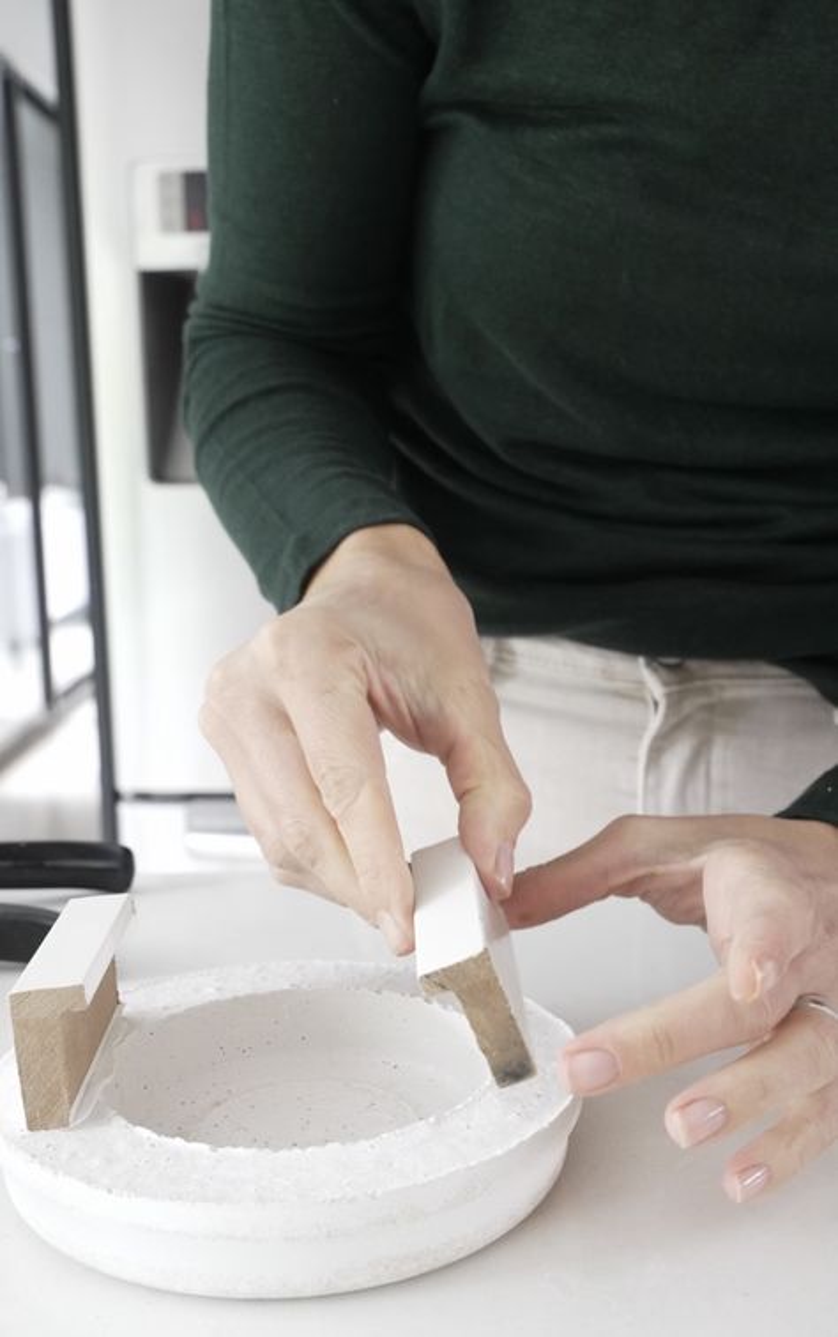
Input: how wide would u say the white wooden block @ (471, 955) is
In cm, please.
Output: around 3.0cm
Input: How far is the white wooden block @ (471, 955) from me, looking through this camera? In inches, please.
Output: around 24.7in
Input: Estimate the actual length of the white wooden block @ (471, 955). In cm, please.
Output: around 7.5cm
